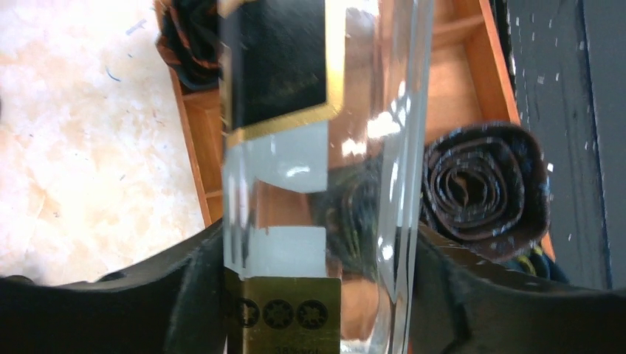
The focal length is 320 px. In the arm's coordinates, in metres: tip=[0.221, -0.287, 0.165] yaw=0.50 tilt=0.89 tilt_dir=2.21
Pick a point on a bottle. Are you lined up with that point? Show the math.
Bottle: pixel (325, 59)
Where the gripper would land if lowered vertically: (318, 218)
Error right in the picture ≈ 0.012 m
Error up in the picture ≈ 0.051 m
Picture right, in the arm's axes = (cos(yaw), sin(yaw)) = (cos(0.50), sin(0.50)) = (0.878, 0.479)
Picture up, in the arm's axes = (-sin(yaw), cos(yaw)) = (-0.479, 0.878)
Move = error right × picture right + error up × picture up = 0.012 × (0.878, 0.479) + 0.051 × (-0.479, 0.878) = (-0.014, 0.051) m
New position = tip + move = (0.221, -0.287) + (-0.014, 0.051) = (0.207, -0.236) m
Length of the move = √((-0.014)² + 0.051²) = 0.053 m
Lined up (within 0.02 m)? 0.053 ≥ 0.02, so no
